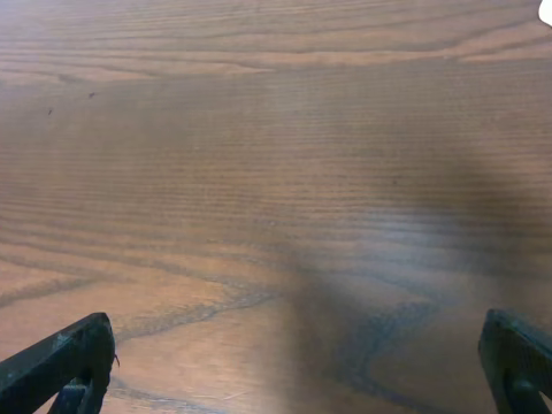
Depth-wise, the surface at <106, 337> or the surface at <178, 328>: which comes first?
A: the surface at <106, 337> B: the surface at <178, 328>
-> A: the surface at <106, 337>
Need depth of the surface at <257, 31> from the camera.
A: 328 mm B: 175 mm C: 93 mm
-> A: 328 mm
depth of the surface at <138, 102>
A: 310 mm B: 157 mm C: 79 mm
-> A: 310 mm
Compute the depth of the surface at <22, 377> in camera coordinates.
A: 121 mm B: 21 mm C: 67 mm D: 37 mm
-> C: 67 mm
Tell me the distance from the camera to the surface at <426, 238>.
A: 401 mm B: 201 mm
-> B: 201 mm
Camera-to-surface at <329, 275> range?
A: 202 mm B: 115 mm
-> A: 202 mm
